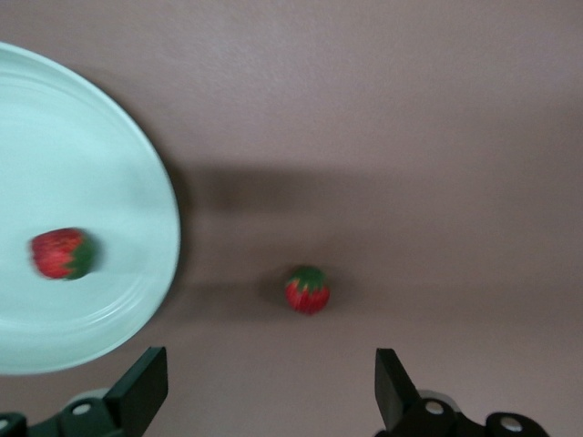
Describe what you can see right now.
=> A light turquoise plate with a strawberry on it sits at the left of a plain brownish surface, with another strawberry lying beside it and the dark gripper fingers at the bottom edge.
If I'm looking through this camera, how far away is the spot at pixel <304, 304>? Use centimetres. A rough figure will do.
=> 24 centimetres.
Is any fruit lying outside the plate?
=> Yes, one strawberry is.
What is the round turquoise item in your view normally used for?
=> It is normally used for holding or serving food.
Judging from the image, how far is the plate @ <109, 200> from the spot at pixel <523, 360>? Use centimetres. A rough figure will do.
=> 36 centimetres.
